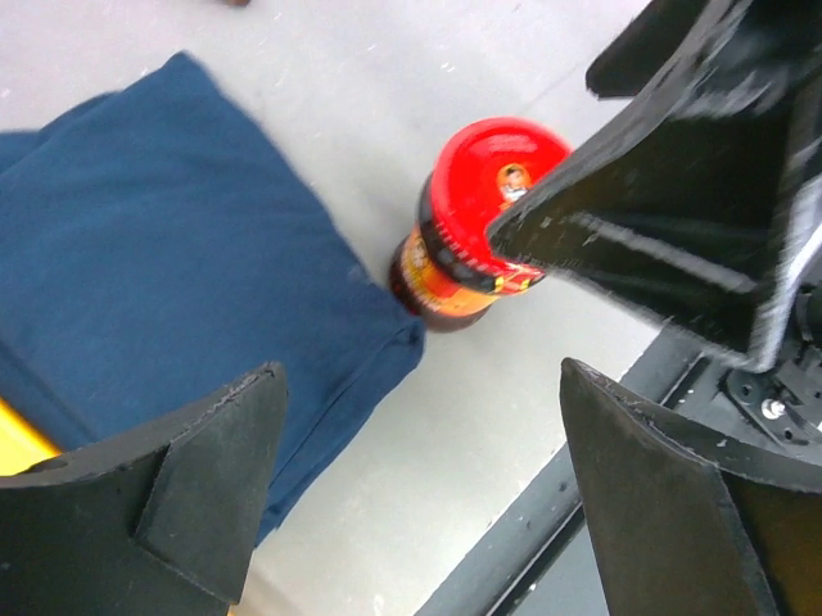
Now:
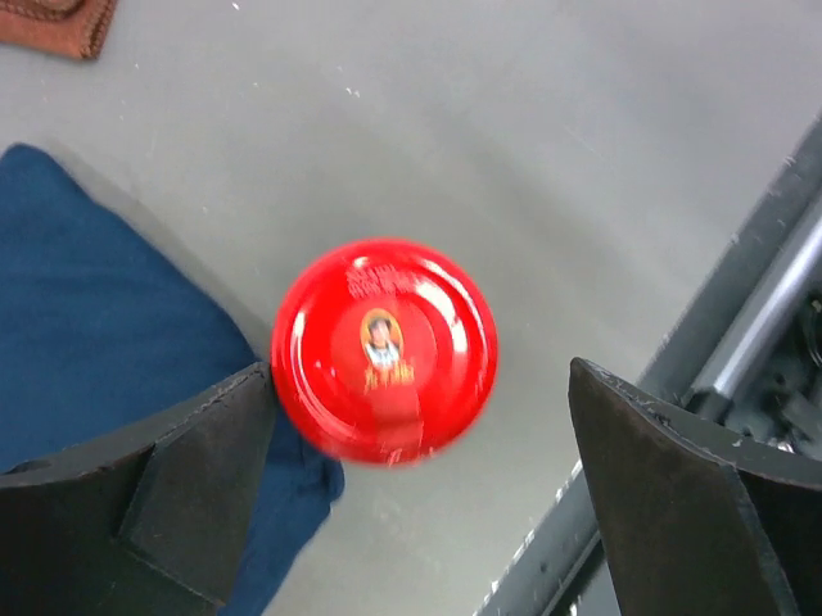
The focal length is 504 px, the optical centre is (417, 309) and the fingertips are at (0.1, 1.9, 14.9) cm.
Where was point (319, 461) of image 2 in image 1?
[411, 323]
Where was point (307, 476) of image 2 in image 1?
[399, 333]
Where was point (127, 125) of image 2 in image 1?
[265, 59]
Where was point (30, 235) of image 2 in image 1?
[184, 120]
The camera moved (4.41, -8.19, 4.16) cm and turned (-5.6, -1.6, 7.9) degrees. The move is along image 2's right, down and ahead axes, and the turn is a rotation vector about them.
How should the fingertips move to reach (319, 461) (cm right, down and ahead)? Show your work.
In image 1: (411, 323)
Lens distortion: small
Corrected for the turn = (411, 323) rotated by (5.6, 1.6, -7.9) degrees = (424, 274)
Parallax in y = 274 - 461 = -187 px
Pixels from centre = 274 - 309 = -35 px
Depth = (focal length * move down - pixels from centre * move ahead) / parallax = (504 * (-8.19) - (-35) * 4.16) / (-187) = (-4127.76 - (-145.6)) / (-187) = -3982.16 / (-187) = 21.3 cm
Right of the camera = (x - centre x) * depth / focal length = (319 - 417) * 21.3 / 504 = -4.1 cm
Down from the camera = (y - centre y) * depth / focal length = (461 - 309) * 21.3 / 504 = 6.4 cm
Offset = (right, down, depth) - fingertips = (-4.1, 6.4, 21.3) - (0.1, 1.9, 14.9) = (-4.2, 4.5, 6.4) cm
Would closing now pinch that exact spot? no
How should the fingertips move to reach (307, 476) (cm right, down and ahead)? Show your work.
In image 1: (399, 333)
Lens distortion: small
Corrected for the turn = (399, 333) rotated by (5.6, 1.6, -7.9) degrees = (413, 285)
Parallax in y = 285 - 476 = -191 px
Pixels from centre = 285 - 309 = -24 px
Depth = (focal length * move down - pixels from centre * move ahead) / parallax = (504 * (-8.19) - (-24) * 4.16) / (-191) = (-4127.76 - (-99.84)) / (-191) = -4027.92 / (-191) = 21.1 cm
Right of the camera = (x - centre x) * depth / focal length = (307 - 417) * 21.1 / 504 = -4.6 cm
Down from the camera = (y - centre y) * depth / focal length = (476 - 309) * 21.1 / 504 = 7.0 cm
Offset = (right, down, depth) - fingertips = (-4.6, 7.0, 21.1) - (0.1, 1.9, 14.9) = (-4.7, 5.1, 6.2) cm
Would closing now pinch that exact spot? no
